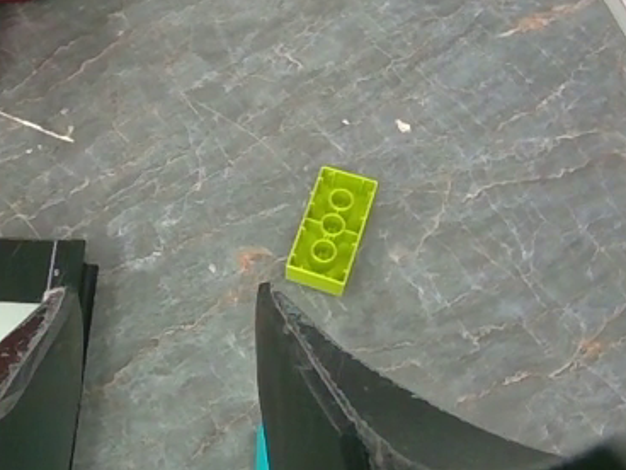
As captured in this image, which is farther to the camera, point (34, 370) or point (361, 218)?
point (361, 218)

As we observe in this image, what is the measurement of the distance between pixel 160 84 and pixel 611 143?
0.879 feet

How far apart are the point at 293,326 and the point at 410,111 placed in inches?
14.04

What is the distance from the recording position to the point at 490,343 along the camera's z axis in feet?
1.325

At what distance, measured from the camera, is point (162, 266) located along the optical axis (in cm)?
40.8

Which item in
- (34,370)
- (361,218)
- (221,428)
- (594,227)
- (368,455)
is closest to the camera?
(368,455)

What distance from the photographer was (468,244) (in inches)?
16.78

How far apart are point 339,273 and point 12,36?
27.3 cm

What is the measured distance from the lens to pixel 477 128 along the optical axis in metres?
0.458

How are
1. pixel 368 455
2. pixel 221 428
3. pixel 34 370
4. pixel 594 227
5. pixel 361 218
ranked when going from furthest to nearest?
pixel 594 227 → pixel 361 218 → pixel 221 428 → pixel 34 370 → pixel 368 455

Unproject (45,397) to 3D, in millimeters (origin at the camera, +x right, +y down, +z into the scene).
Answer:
(-37, 23, 98)

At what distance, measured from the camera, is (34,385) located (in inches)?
3.63

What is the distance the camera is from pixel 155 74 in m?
0.461

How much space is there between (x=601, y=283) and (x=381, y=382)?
0.351m

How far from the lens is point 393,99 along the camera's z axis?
0.463m

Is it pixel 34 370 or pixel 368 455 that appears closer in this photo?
pixel 368 455

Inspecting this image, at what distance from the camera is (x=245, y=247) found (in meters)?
0.416

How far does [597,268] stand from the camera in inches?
16.74

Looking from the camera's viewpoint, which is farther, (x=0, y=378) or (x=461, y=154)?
(x=461, y=154)

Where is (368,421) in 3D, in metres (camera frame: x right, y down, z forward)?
(0.006, 0.021, 0.085)

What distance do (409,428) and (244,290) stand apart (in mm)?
326

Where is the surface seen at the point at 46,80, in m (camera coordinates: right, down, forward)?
(-0.173, -0.100, 0.454)
